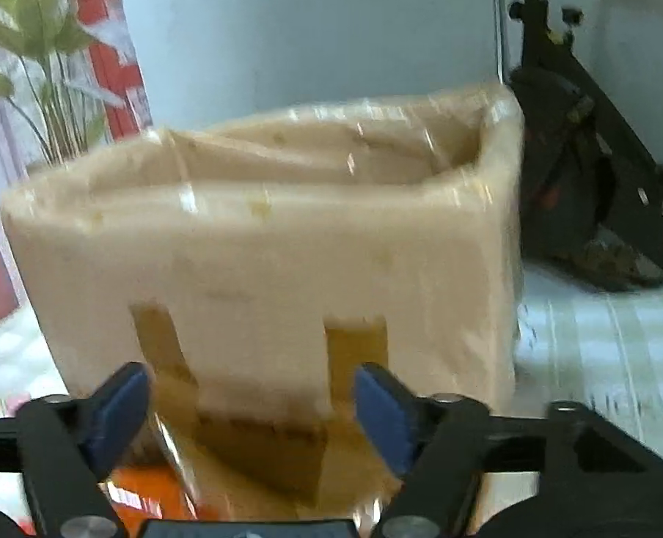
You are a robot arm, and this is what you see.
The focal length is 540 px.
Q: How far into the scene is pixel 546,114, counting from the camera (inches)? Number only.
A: 48.4
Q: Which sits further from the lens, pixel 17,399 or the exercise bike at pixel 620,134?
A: exercise bike at pixel 620,134
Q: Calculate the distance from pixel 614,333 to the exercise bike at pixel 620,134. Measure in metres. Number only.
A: 0.815
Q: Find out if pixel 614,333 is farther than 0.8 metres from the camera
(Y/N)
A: N
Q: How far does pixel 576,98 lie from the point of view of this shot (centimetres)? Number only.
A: 113.3
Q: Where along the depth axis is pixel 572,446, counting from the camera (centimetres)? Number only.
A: 7.8
